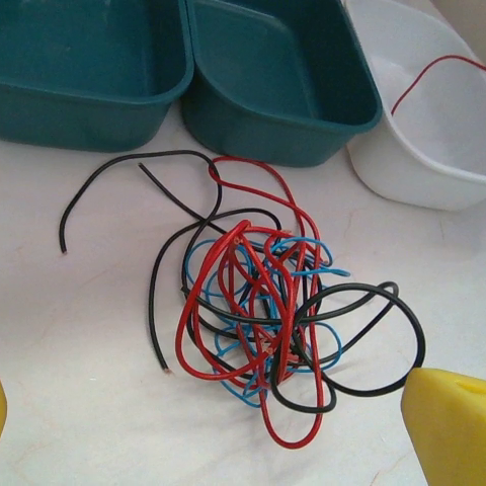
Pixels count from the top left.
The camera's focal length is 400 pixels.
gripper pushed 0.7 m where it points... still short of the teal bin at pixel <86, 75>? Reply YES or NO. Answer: NO
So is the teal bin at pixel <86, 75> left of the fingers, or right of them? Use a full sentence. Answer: Relative to the end effector, the teal bin at pixel <86, 75> falls on the left.
